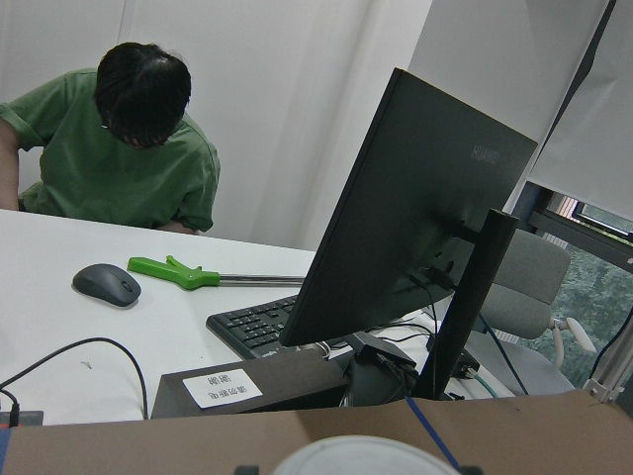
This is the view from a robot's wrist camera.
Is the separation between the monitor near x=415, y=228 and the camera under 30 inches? yes
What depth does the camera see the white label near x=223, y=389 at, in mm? 518 millimetres
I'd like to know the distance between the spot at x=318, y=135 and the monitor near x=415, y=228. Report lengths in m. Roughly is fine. 1.65 metres
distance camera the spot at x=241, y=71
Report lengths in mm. 2176 millimetres
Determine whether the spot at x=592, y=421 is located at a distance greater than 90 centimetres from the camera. no
